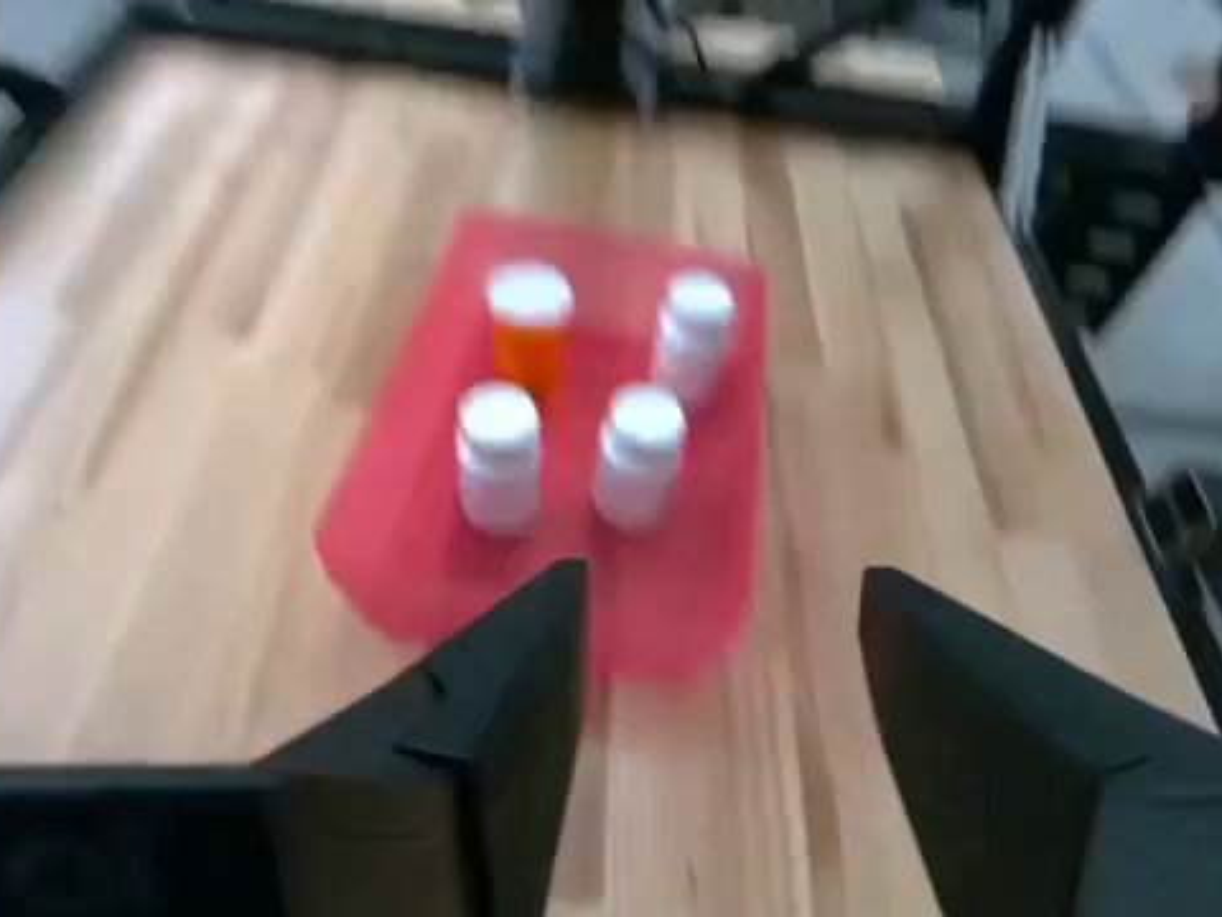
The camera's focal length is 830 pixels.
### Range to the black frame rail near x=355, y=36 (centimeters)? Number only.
68.5

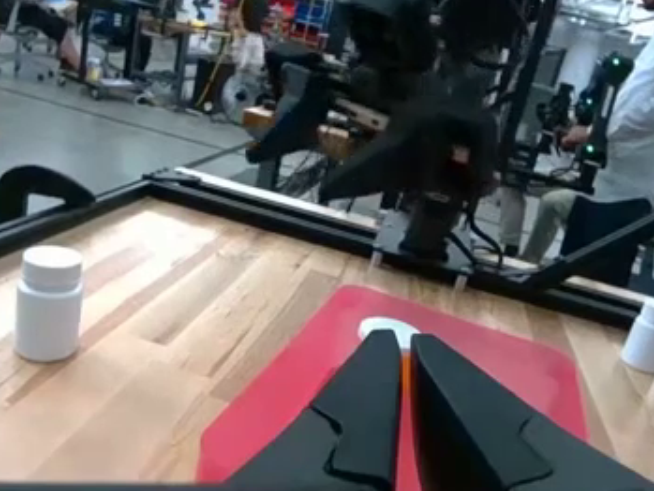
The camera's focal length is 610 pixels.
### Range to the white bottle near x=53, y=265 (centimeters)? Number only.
39.0

